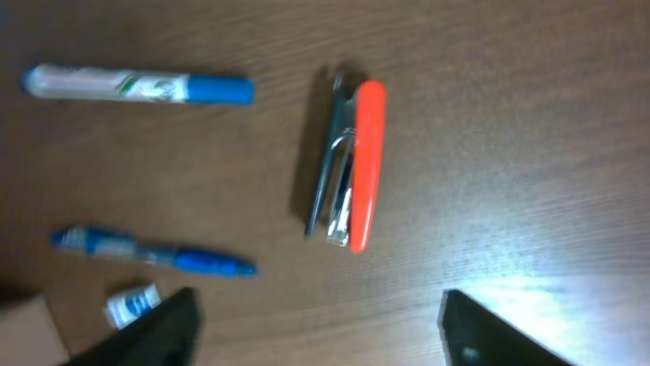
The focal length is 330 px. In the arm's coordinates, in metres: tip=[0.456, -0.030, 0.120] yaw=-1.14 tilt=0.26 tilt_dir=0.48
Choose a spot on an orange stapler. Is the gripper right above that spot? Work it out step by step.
Orange stapler: pixel (349, 167)
Where the gripper would land: (325, 203)
Gap right in the picture: about 0.015 m
Gap up in the picture: about 0.025 m
Picture right, in the arm's axes = (cos(yaw), sin(yaw)) = (cos(-1.14), sin(-1.14)) = (0.418, -0.909)
Picture up, in the arm's axes = (-sin(yaw), cos(yaw)) = (0.909, 0.418)
Move = gap right * picture right + gap up * picture up = 0.015 * (0.418, -0.909) + 0.025 * (0.909, 0.418) = (0.029, -0.003) m
Goal = tip + move = (0.456, -0.030) + (0.029, -0.003) = (0.485, -0.033) m
Distance to move = sqrt(0.029^2 + (-0.003)^2) = 0.029 m
Lined up (within 0.02 m)? 0.029 >= 0.02, so no
